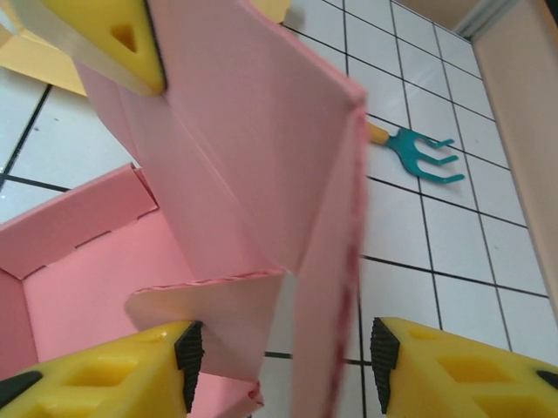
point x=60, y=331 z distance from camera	0.21 m
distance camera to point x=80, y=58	0.09 m
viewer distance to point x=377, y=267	0.35 m
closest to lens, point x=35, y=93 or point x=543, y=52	point x=35, y=93
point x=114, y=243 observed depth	0.24 m
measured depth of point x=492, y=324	0.38 m
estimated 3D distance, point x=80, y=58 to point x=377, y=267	0.32 m
